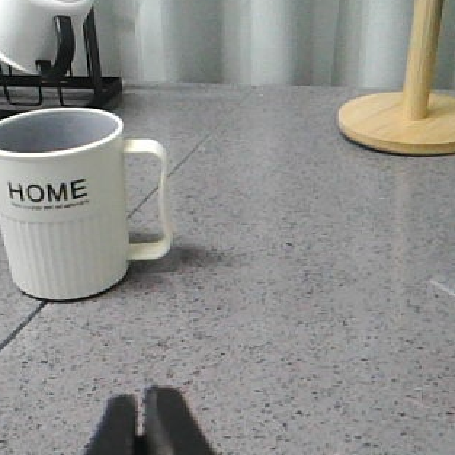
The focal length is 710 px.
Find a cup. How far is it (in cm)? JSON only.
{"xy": [54, 160], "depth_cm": 38.3}
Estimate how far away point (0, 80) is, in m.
0.844
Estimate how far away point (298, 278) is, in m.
0.437
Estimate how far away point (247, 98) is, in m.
0.747
